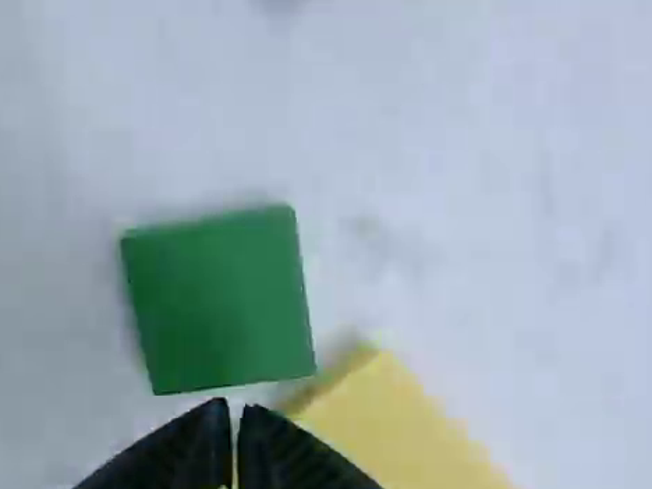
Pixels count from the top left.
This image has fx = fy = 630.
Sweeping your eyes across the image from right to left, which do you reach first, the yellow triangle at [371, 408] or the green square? the yellow triangle
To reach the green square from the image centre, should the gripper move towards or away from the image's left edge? towards
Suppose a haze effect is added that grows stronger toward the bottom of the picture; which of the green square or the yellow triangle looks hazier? the yellow triangle
